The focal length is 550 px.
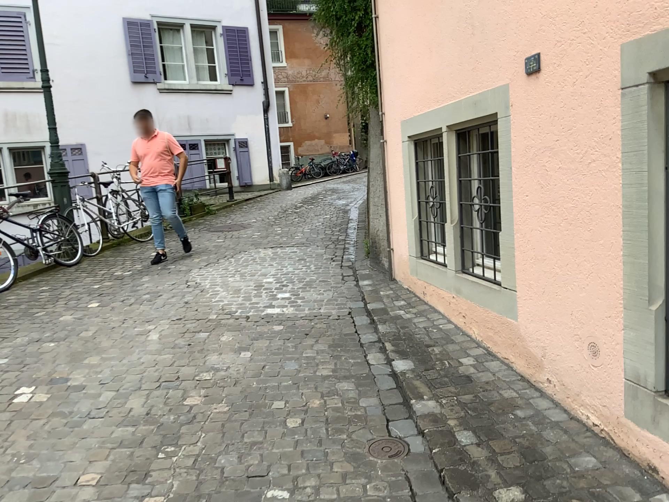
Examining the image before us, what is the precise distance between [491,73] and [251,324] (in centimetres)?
234

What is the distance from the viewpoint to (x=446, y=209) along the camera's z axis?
3621 millimetres

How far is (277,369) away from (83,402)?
106 centimetres

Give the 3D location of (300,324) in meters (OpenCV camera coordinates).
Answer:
(-0.20, 0.52, 3.97)

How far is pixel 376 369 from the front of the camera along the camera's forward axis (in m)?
3.19

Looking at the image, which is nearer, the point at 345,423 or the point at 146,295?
the point at 345,423

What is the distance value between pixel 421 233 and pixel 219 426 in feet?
7.22

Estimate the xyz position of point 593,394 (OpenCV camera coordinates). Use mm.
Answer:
(1100, 597, 2307)

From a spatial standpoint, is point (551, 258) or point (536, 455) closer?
point (536, 455)

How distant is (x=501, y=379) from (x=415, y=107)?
1952 millimetres

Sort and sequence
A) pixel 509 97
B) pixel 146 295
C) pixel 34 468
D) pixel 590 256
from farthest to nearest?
pixel 146 295 > pixel 509 97 > pixel 34 468 > pixel 590 256

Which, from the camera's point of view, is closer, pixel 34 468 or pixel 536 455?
pixel 536 455

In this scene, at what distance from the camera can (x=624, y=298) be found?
2.06 metres

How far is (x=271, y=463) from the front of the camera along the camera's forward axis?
2.38m

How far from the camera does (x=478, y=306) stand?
326 centimetres

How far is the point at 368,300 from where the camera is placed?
434cm

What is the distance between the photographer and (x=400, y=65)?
409 cm

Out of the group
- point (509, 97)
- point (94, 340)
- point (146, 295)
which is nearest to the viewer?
point (509, 97)

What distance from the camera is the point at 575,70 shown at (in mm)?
2205

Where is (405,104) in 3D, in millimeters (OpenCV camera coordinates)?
(557, -1070, 4051)

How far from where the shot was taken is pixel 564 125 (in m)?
2.30

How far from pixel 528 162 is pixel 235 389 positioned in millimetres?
1921

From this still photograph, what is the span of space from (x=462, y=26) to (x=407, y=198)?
151cm
